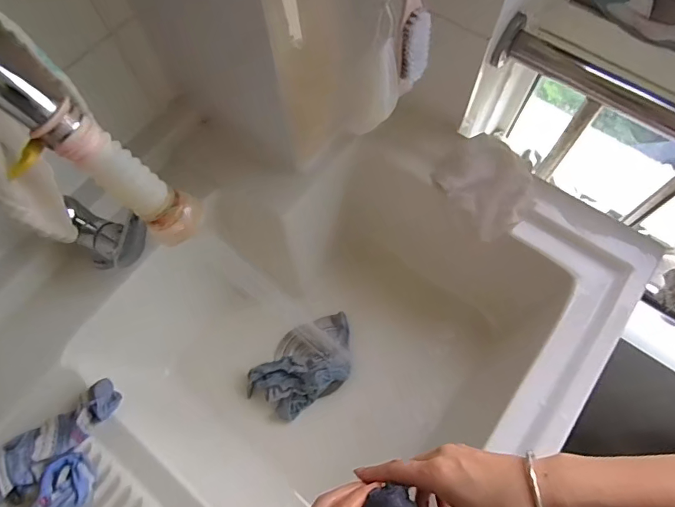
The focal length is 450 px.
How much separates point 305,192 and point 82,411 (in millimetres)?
373

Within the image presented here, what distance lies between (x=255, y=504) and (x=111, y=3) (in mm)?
679

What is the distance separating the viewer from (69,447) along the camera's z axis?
47.6 cm

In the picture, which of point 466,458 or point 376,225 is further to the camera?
point 376,225

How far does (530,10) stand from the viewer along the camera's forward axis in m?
0.54

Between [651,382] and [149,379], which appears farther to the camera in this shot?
[651,382]

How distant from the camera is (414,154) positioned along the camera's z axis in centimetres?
61.7

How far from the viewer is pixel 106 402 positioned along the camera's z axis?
0.51 metres

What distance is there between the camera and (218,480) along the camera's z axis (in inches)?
25.91

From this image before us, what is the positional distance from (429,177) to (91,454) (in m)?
0.51

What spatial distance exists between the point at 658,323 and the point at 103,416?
0.84m

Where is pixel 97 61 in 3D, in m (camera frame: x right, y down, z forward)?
(-0.277, -0.222, 0.516)

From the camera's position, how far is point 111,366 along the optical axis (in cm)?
60.0

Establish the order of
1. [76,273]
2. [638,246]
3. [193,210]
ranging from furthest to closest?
[76,273] → [638,246] → [193,210]

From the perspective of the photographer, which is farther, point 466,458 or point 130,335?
point 130,335

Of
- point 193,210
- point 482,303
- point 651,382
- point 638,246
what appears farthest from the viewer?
point 651,382

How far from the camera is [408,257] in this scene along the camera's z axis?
2.324ft

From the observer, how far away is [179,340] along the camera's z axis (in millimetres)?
690

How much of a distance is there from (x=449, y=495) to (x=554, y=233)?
36.0cm

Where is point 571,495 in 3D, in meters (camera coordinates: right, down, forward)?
(0.158, 0.163, 0.302)

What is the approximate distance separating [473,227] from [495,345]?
0.22 meters

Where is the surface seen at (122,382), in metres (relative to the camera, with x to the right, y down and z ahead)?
(-0.292, 0.176, 0.609)

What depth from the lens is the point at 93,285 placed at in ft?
2.02
